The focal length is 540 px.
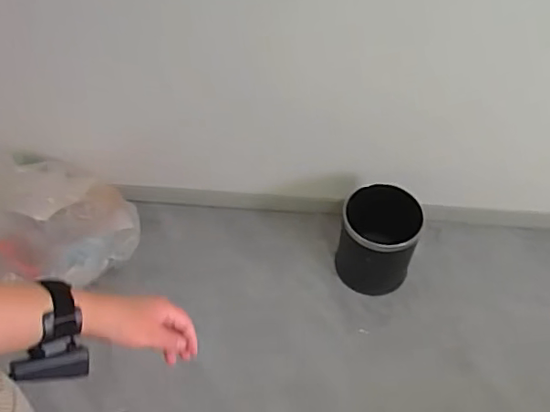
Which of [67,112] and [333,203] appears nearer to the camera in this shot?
[67,112]

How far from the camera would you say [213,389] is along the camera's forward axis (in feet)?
4.766

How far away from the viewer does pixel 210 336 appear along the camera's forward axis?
1.556 m

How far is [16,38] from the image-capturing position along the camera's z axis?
128.1 centimetres

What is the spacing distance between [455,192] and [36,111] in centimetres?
129.8

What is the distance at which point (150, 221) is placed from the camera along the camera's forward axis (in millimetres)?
1793

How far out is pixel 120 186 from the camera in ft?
5.869

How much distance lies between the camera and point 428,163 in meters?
1.699

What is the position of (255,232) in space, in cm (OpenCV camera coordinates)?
(-6.3, 8.8, 176.1)

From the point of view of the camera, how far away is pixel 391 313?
1.599 metres

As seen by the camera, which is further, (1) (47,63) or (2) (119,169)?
(2) (119,169)

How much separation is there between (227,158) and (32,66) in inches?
24.05

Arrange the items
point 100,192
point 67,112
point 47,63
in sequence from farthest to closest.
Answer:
point 100,192
point 67,112
point 47,63

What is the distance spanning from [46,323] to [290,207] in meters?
1.314

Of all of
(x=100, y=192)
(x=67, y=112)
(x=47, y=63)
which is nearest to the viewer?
(x=47, y=63)

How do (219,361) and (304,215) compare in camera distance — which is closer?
(219,361)

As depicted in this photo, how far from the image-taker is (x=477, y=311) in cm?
160.4

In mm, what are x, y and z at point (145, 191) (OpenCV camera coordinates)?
(-434, -47, 1811)

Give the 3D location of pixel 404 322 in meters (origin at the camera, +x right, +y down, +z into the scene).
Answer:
(0.381, 0.342, 1.579)

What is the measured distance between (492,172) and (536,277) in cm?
35.5

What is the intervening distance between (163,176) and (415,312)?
2.930ft

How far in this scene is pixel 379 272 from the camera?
159.1 centimetres

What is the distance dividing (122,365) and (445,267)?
39.78 inches
